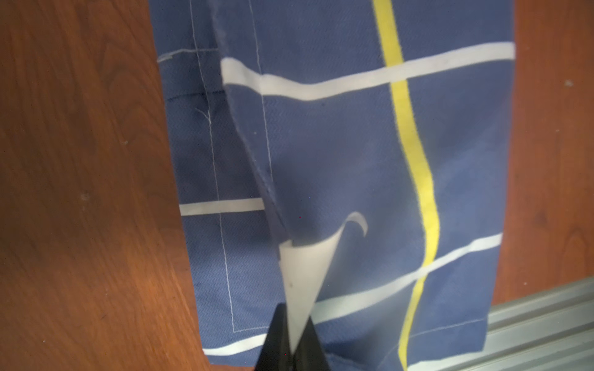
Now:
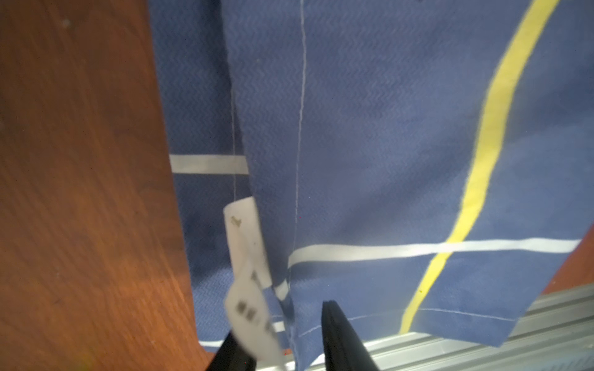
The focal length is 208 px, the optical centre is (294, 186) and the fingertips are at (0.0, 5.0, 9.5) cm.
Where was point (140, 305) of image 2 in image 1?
[158, 318]
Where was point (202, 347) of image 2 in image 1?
[206, 359]
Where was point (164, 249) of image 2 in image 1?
[175, 271]
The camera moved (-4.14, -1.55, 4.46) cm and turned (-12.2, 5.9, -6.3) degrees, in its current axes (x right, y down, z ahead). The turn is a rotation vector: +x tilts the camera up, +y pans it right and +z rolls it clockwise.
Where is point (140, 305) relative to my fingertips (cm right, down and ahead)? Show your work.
Same point in image 1: (158, 318)
Lens distortion: small
Corrected for the turn = (158, 318) rotated by (12.2, -5.9, 6.3) degrees = (130, 254)
Parallax in y = 254 - 305 = -51 px
Pixels from centre = 254 - 186 = 68 px
Depth = (focal length × move down - pixels from centre × move ahead) / parallax = (208 × (-1.55) - 68 × 4.46) / (-51) = (-322.4 - 303.28) / (-51) = -625.68 / (-51) = 12.3 cm
Right of the camera ≈ -9.1 cm
Down from the camera ≈ 6.6 cm
Offset = (right, down, depth) - fingertips = (-9.1, 6.6, 12.3) - (0.0, 5.0, 9.5) = (-9.1, 1.6, 2.8) cm
Between the fingers? no
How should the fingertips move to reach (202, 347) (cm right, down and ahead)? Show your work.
Same point in image 1: (206, 359)
Lens distortion: small
Corrected for the turn = (206, 359) rotated by (12.2, -5.9, 6.3) degrees = (178, 291)
Parallax in y = 291 - 347 = -56 px
Pixels from centre = 291 - 186 = 105 px
Depth = (focal length × move down - pixels from centre × move ahead) / parallax = (208 × (-1.55) - 105 × 4.46) / (-56) = (-322.4 - 468.3) / (-56) = -790.7 / (-56) = 14.1 cm
Right of the camera ≈ -6.3 cm
Down from the camera ≈ 10.3 cm
Offset = (right, down, depth) - fingertips = (-6.3, 10.3, 14.1) - (0.0, 5.0, 9.5) = (-6.3, 5.3, 4.6) cm
Between the fingers? no
